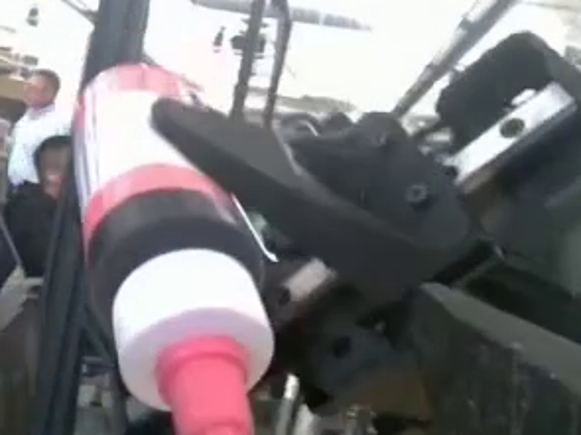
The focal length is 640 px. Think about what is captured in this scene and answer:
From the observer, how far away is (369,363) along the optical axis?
0.655 ft

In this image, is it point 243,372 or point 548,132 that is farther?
point 548,132

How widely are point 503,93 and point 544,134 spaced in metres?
0.027

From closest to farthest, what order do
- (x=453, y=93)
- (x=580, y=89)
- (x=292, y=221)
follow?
(x=292, y=221) < (x=580, y=89) < (x=453, y=93)

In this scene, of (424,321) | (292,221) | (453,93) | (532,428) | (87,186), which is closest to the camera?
(532,428)

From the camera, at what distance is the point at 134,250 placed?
11.2cm

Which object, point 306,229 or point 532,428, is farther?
point 306,229

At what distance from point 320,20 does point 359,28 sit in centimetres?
26.3

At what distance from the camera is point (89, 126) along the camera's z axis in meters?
0.152

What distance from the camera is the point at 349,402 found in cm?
20.6

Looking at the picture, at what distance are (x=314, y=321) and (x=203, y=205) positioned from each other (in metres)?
0.095

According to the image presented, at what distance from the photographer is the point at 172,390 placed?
0.327 ft

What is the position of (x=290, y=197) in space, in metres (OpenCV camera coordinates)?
(-0.001, -0.005, 0.155)

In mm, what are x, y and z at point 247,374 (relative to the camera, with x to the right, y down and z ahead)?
(-7, 25, 103)

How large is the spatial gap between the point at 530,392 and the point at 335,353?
0.124m

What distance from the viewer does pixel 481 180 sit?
18.9 centimetres

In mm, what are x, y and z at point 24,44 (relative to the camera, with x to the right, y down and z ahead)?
(-1806, -1187, 4086)

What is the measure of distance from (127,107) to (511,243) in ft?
0.365

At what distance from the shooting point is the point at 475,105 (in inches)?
8.09

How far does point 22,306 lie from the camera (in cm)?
8.9

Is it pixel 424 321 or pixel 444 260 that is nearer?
pixel 424 321

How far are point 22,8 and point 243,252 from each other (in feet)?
14.854

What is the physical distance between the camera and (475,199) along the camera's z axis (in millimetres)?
190
